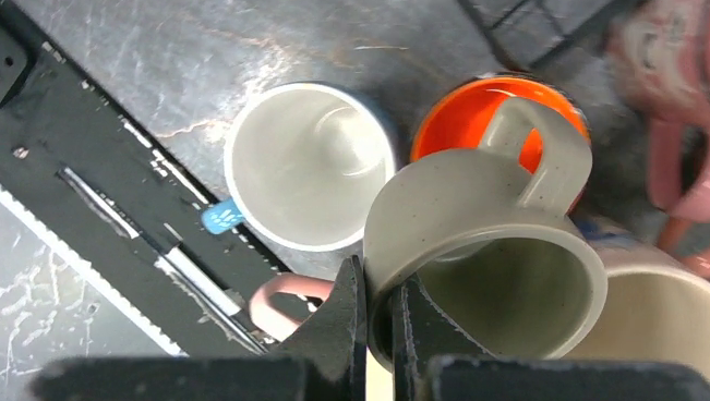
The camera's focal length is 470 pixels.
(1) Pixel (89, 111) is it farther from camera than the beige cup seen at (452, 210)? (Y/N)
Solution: Y
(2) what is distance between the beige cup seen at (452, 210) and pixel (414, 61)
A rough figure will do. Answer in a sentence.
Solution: Between the beige cup seen at (452, 210) and pixel (414, 61), the distance is 8 inches.
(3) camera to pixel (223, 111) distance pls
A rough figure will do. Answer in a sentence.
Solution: Seen from the camera, pixel (223, 111) lies at a depth of 13 inches.
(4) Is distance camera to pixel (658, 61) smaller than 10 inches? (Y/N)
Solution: Y
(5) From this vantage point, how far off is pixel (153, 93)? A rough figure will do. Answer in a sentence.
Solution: The distance from the camera to pixel (153, 93) is 13 inches.
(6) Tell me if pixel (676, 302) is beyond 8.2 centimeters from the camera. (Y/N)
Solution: Y
